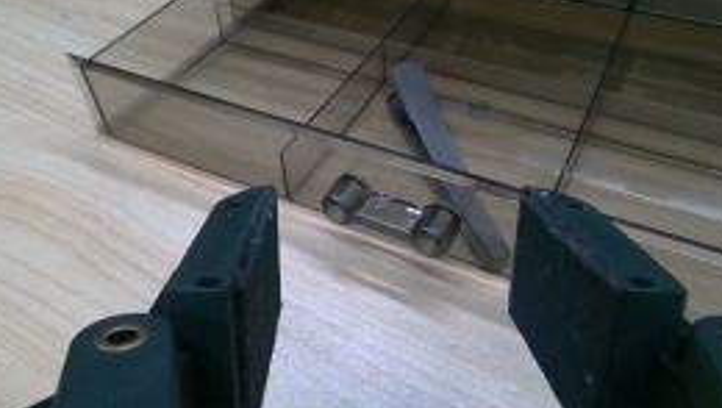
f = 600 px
The spot at pixel (x=681, y=176) sits 184 mm from the camera.
Of the spot at pixel (x=173, y=259) and the spot at pixel (x=451, y=406), the camera is closer to the spot at pixel (x=451, y=406).
Weighing the spot at pixel (x=284, y=62) against the spot at pixel (x=145, y=126) for camera distance, the nearer is the spot at pixel (x=145, y=126).
From the spot at pixel (x=284, y=62) to the spot at pixel (x=451, y=406) it is 154 mm.
From the look of it, the spot at pixel (x=504, y=101) is 214 mm from the camera.
The estimated depth of the spot at pixel (x=534, y=43) from the camera is 241 mm.
A string stretched from the spot at pixel (x=681, y=176) to the spot at pixel (x=504, y=101) would measure 62 mm.
